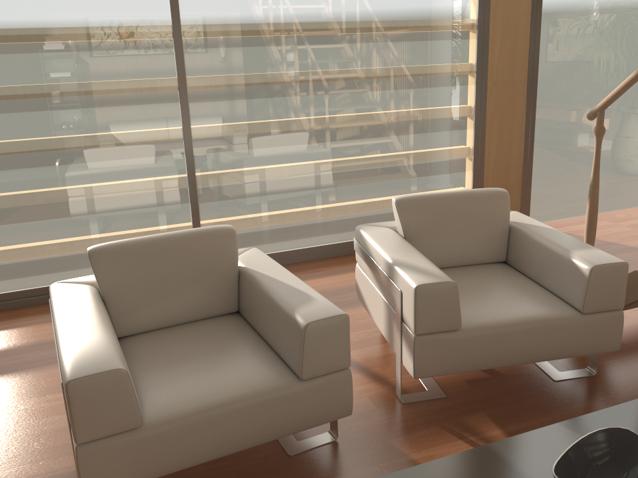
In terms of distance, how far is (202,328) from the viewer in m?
2.33

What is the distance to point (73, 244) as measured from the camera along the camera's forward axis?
12.1 feet

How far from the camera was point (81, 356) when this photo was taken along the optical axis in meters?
1.76

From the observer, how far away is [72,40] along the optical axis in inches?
134

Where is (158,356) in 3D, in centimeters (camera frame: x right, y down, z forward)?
(-56, 41, 212)

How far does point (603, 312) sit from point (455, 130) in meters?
2.31

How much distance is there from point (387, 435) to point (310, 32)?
2.62 meters

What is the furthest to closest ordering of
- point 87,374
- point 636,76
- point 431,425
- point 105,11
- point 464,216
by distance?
1. point 105,11
2. point 464,216
3. point 636,76
4. point 431,425
5. point 87,374

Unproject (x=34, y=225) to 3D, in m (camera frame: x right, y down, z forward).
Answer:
(-1.70, -0.08, 3.59)

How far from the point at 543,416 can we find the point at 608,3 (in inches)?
144

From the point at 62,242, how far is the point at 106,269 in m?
1.62

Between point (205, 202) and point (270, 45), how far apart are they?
3.57 ft

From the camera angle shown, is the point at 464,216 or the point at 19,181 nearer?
the point at 464,216

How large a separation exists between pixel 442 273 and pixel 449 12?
8.44 ft

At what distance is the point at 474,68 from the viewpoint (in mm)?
4355

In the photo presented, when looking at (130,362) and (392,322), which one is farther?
(392,322)

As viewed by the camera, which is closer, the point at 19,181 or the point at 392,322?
the point at 392,322

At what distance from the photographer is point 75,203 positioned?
3.64 meters

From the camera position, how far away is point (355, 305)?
3.48 m

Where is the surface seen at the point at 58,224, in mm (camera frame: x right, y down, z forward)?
(-1574, -88, 3634)

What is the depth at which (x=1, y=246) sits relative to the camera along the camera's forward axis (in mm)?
3555

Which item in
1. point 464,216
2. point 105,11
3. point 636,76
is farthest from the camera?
point 105,11

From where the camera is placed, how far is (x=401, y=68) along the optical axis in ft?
13.6
